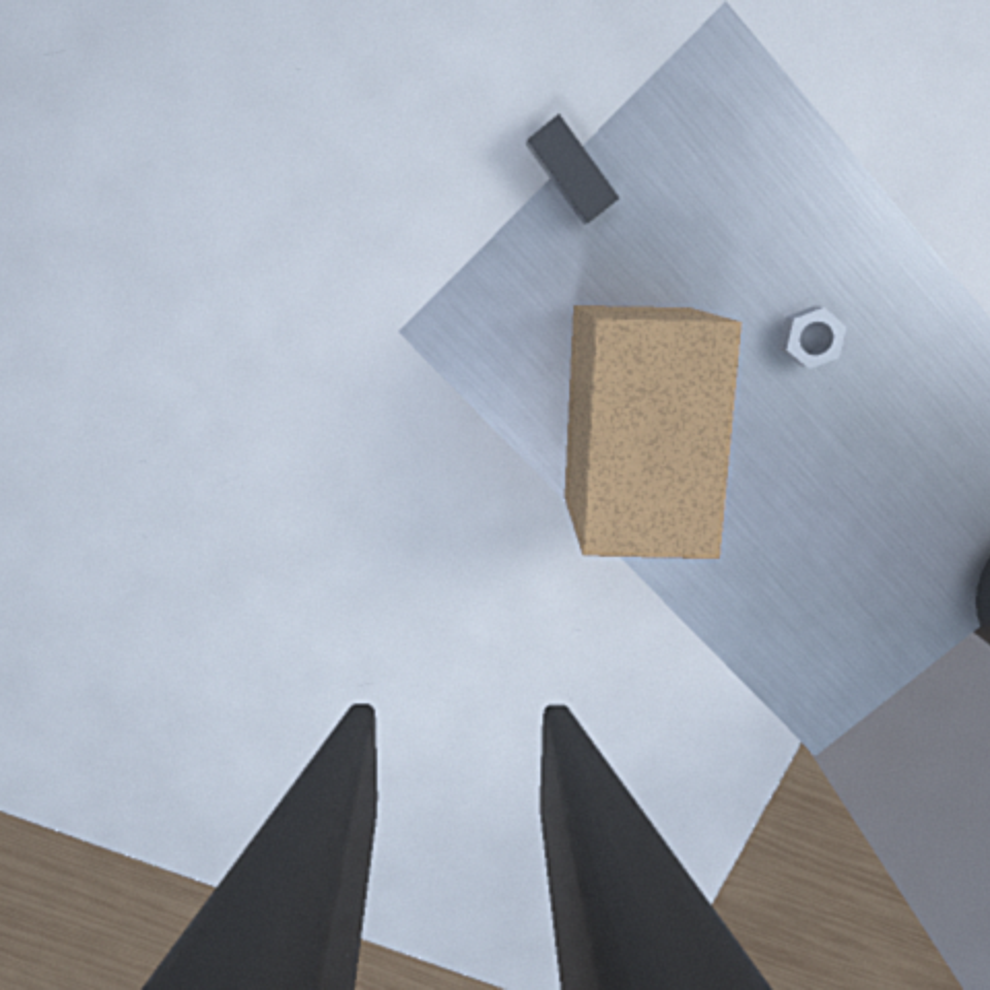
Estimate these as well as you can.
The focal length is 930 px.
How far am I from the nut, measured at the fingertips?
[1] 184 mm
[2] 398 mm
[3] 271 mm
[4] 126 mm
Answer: 2
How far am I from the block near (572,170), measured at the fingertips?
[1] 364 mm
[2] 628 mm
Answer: 1
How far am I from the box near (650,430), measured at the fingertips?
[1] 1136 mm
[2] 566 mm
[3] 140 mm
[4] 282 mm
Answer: 4
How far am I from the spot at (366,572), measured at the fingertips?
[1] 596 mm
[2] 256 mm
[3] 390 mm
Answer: 3
